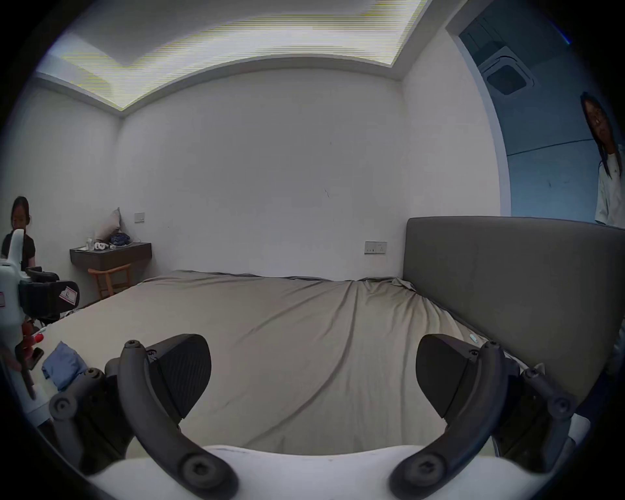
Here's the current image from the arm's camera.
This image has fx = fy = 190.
Q: please estimate depth for the surface at 318,288
1) 1.99 meters 2) 0.70 meters 3) 1.18 meters
A: 3
Q: Can you tell me which is farther away, the surface at 346,252 or the surface at 463,249?
1) the surface at 463,249 2) the surface at 346,252
A: 2
Q: does the camera sit more than 0.9 meters from the surface at 356,280
1) Yes 2) No
A: 1
